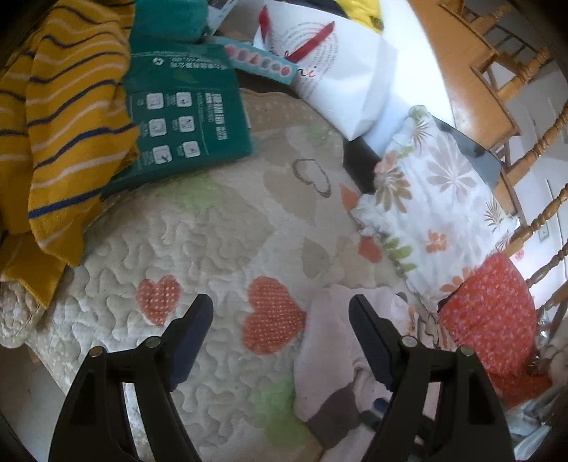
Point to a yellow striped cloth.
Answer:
[60,124]

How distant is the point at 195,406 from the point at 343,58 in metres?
0.655

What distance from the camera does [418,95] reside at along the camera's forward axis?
498mm

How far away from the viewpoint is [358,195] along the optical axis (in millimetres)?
563

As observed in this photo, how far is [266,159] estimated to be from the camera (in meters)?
0.372

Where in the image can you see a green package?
(185,117)

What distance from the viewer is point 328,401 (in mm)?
214

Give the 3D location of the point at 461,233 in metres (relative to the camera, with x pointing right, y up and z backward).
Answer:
(0.475, 0.013, -0.433)

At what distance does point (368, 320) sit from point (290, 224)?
25.5 cm

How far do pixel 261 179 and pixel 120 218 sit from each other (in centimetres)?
22.2

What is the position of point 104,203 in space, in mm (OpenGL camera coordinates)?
(-179, 35, -166)

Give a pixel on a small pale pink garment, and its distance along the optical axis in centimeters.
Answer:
[328, 341], 26.9 centimeters

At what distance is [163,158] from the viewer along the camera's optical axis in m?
0.205

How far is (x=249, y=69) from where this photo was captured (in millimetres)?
341

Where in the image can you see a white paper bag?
[337, 75]

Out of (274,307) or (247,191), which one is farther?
(247,191)

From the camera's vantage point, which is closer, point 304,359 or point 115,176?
point 115,176

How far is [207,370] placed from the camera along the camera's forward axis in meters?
0.163

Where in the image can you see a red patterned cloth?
(493,313)

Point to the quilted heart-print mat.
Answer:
(213, 231)

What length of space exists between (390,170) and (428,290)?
0.349 meters

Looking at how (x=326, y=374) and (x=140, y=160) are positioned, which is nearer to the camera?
(x=140, y=160)

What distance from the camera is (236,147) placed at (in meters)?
0.290
